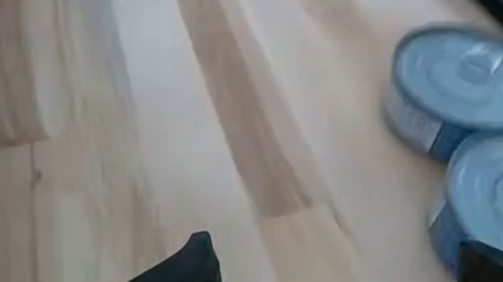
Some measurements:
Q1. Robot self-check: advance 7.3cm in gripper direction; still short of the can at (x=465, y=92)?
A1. yep

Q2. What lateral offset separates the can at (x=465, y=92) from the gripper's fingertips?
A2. Estimate: 7.4cm right.

